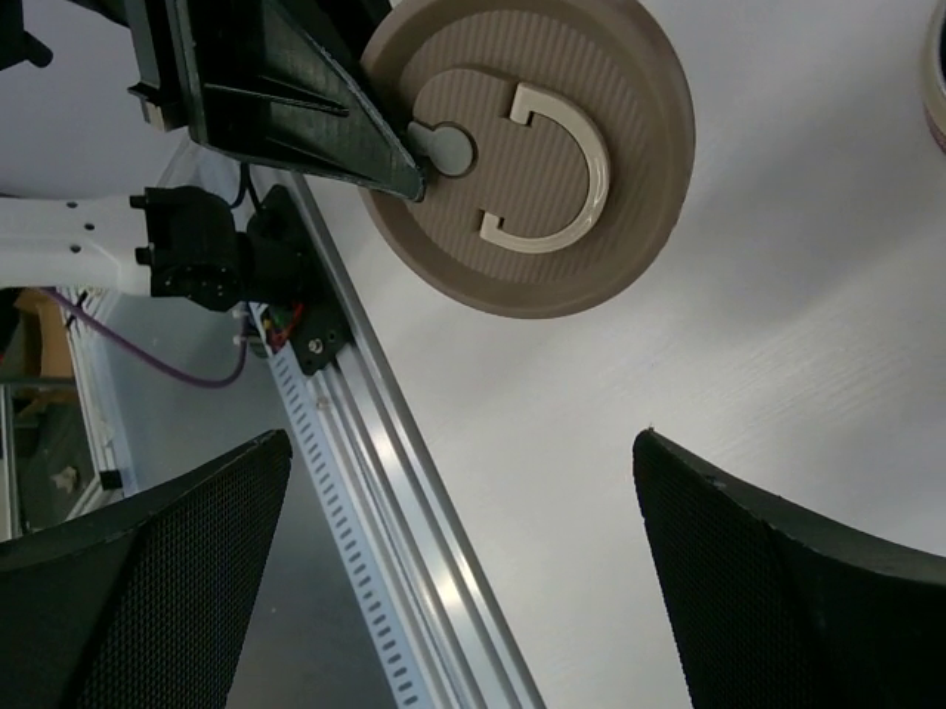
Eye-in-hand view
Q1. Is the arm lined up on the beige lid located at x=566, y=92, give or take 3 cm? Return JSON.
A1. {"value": false}

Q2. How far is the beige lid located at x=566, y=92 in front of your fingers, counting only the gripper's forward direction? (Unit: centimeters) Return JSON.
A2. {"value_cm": 8.9}

